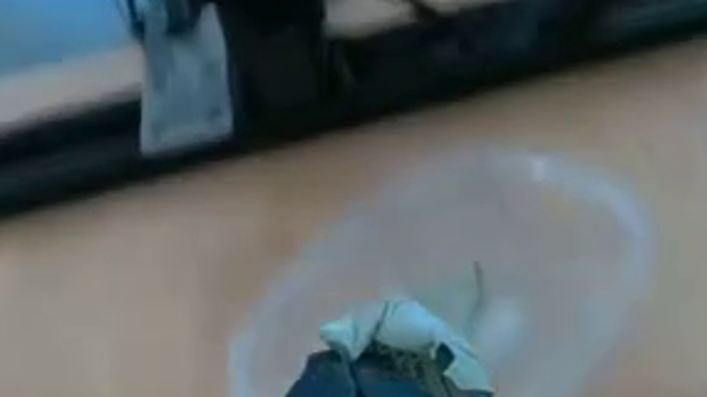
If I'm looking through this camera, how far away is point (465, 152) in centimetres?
38.4
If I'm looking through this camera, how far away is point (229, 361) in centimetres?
31.0
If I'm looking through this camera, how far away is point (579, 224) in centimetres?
31.2
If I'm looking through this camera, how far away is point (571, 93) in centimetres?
40.9
